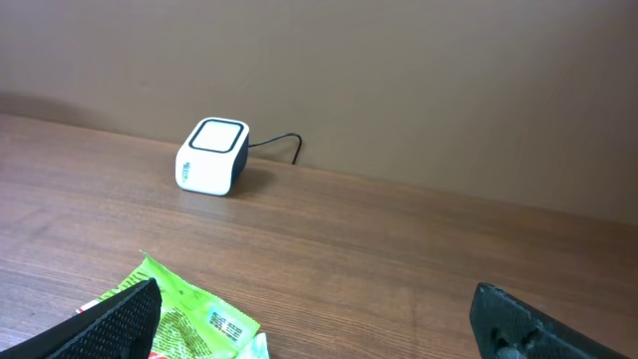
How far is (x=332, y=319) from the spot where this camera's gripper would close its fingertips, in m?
0.244

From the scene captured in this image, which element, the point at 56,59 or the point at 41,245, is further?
the point at 56,59

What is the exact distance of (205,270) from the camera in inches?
13.91

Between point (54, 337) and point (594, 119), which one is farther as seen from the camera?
point (594, 119)

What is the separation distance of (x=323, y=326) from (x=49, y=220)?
361 mm

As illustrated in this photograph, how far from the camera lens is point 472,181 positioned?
23.69 inches

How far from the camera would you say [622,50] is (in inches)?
18.87

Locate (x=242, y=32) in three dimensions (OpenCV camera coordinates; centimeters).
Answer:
(-12.8, -25.4, 56.1)

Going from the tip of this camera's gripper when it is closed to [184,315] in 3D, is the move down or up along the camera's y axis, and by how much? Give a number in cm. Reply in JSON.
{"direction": "down", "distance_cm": 7.7}

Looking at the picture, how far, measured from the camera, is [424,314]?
33.5 cm

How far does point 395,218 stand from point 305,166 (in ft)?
0.721

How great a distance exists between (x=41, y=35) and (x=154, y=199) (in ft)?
1.517

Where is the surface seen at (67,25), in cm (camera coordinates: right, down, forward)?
(-47.4, -29.2, 61.1)

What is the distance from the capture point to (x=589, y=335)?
13.31 inches

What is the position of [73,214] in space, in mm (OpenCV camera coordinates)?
(-315, 47, 415)

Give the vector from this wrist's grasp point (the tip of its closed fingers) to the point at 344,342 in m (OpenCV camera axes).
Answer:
(0.026, 0.115, 0.199)

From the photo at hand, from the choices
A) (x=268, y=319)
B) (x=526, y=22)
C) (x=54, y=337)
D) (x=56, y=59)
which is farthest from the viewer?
(x=56, y=59)

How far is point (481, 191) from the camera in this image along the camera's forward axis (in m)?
0.606

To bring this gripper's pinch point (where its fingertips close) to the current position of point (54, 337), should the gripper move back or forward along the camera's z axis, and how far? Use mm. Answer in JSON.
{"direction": "back", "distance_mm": 34}

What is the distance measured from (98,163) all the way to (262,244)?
1.173 ft

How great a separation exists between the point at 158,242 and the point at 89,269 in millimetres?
72

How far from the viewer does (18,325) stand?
0.886 feet

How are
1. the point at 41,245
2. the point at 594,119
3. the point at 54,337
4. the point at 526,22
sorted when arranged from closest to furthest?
the point at 54,337 → the point at 41,245 → the point at 526,22 → the point at 594,119

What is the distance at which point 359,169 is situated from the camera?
62.9 cm

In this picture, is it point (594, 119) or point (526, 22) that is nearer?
point (526, 22)

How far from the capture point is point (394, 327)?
1.036 ft

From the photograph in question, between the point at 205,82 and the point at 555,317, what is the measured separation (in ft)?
2.081
